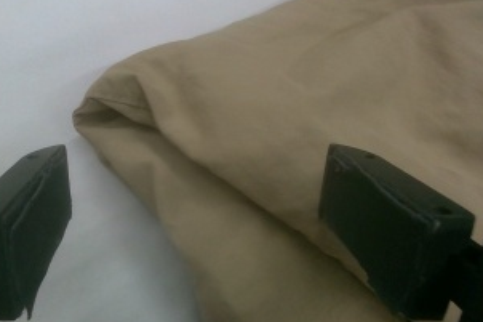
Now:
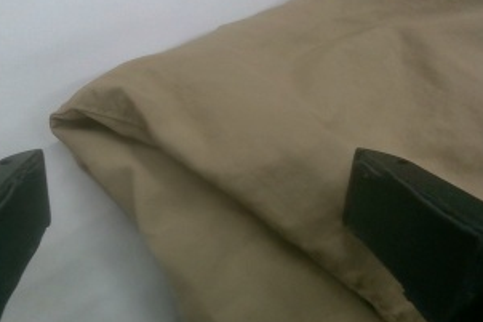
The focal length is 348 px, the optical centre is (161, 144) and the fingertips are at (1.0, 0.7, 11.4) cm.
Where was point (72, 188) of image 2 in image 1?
[94, 182]
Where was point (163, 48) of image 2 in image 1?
[172, 40]
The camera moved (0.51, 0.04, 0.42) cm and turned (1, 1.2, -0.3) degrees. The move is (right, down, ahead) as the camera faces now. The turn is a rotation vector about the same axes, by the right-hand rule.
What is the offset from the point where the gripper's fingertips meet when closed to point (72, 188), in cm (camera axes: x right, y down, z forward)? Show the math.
Match in image 1: (94, 182)
Lens distortion: small
With the camera's turn undone = (94, 182) rotated by (-1, -1.2, 0.3) degrees = (86, 188)
Disparity in x = 86 - 72 = 14 px
Pixels from centre = 86 - 161 = -75 px
Depth = (focal length * move right - pixels from centre * move ahead) / disparity = (348 * 0.51 - (-75) * 0.42) / 14 = (177.48 - (-31.5)) / 14 = 208.98 / 14 = 14.9 cm
Right of the camera = (x - centre x) * depth / focal length = (72 - 161) * 14.9 / 348 = -3.8 cm
Down from the camera = (y - centre y) * depth / focal length = (188 - 144) * 14.9 / 348 = 1.9 cm
From the fingertips = (right, down, depth) - fingertips = (-3.8, 1.9, 14.9) - (1.0, 0.7, 11.4) = (-4.8, 1.2, 3.5) cm
Between the fingers? no
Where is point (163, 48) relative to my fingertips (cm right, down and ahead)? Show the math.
Match in image 1: (172, 40)
Lens distortion: small
With the camera's turn undone = (172, 40) rotated by (-1, -1.2, 0.3) degrees = (165, 47)
Disparity in x = 165 - 163 = 2 px, too small to triangulate
Estimated depth ≈ 18.8 cm
Right of the camera = (x - centre x) * depth / focal length = (163 - 161) * 18.8 / 348 = 0.1 cm
Down from the camera = (y - centre y) * depth / focal length = (48 - 144) * 18.8 / 348 = -5.2 cm
From the fingertips = (right, down, depth) - fingertips = (0.1, -5.2, 18.8) - (1.0, 0.7, 11.4) = (-0.9, -5.9, 7.4) cm
Between the fingers? no
